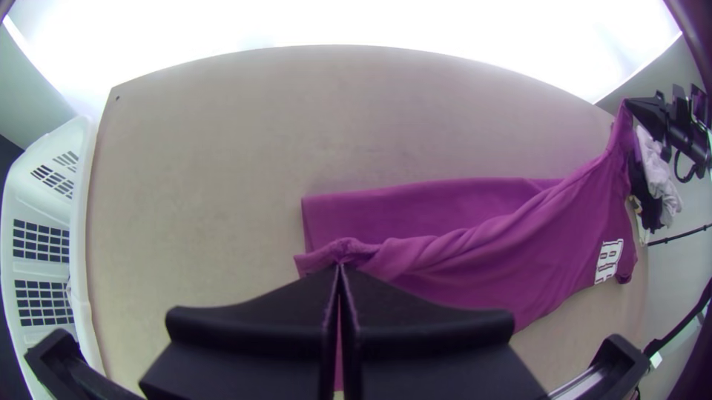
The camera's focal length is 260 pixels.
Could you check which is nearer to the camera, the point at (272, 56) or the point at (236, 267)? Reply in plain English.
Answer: The point at (236, 267), it seems.
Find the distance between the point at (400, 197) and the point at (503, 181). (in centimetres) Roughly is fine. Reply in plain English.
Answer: roughly 12 centimetres
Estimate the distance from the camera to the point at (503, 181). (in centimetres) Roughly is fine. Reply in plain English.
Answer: Depth: 23 centimetres.
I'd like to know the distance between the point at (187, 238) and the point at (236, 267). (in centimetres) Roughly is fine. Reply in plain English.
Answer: About 5 centimetres apart.
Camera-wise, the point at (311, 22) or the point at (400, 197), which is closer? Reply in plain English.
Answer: The nearer one is the point at (400, 197).
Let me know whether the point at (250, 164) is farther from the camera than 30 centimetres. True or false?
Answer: false
